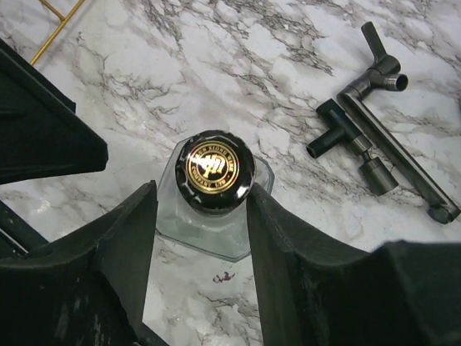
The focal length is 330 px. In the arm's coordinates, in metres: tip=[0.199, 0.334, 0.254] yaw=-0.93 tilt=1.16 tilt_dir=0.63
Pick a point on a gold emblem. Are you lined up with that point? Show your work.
Gold emblem: pixel (216, 167)
Spot straight below the gripper: (201, 191)
Offset right in the picture ≈ 0.006 m
Offset up in the picture ≈ 0.002 m
Picture right, in the arm's axes = (cos(yaw), sin(yaw)) = (cos(-0.93), sin(-0.93)) = (0.598, -0.802)
Picture up, in the arm's axes = (-sin(yaw), cos(yaw)) = (0.802, 0.598)
Move = offset right × picture right + offset up × picture up = 0.006 × (0.598, -0.802) + 0.002 × (0.802, 0.598) = (0.005, -0.004) m
New position = tip + move = (0.199, 0.334) + (0.005, -0.004) = (0.204, 0.330) m
Length of the move = √(0.005² + (-0.004)²) = 0.006 m
Lined up (within 0.02 m)? 0.006 < 0.02, so yes
